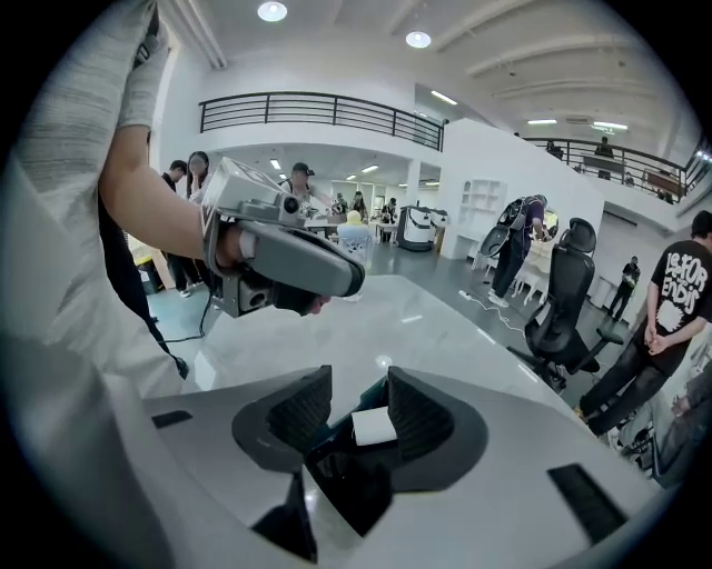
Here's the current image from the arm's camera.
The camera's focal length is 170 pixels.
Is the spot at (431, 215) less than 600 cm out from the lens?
yes
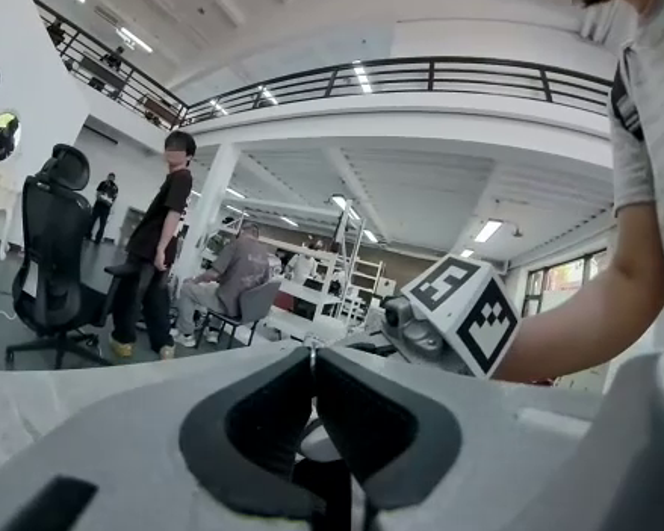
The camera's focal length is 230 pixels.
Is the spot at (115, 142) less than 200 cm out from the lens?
no
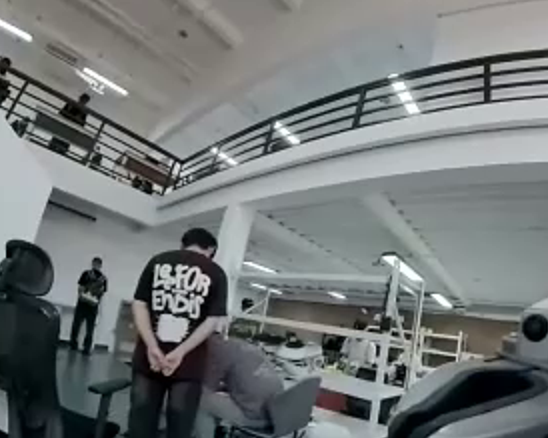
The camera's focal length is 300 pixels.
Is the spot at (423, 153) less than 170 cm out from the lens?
no
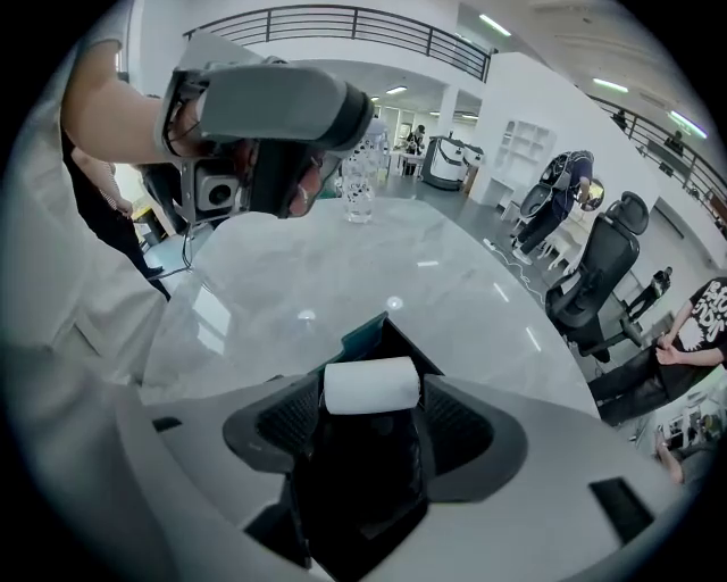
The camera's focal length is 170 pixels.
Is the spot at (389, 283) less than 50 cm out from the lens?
yes
